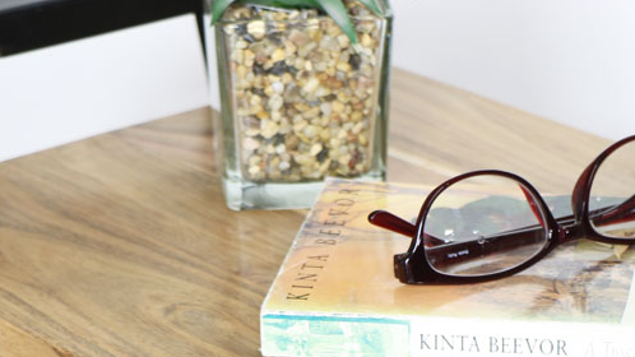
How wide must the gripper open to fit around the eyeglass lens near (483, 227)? Around 0.044 m, I'd say.
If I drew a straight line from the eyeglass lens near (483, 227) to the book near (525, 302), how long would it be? roughly 0.059 m
